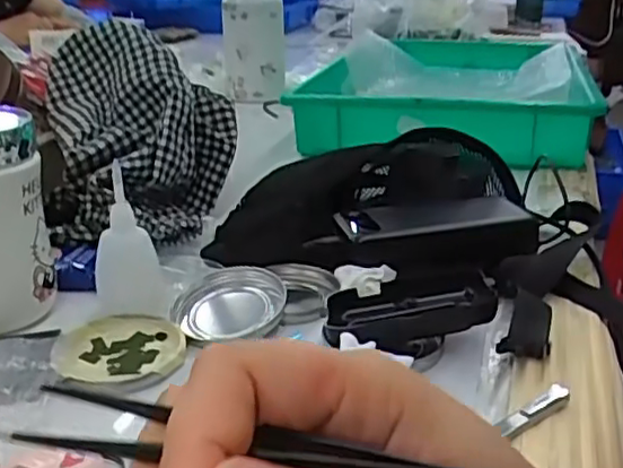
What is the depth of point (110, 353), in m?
0.453
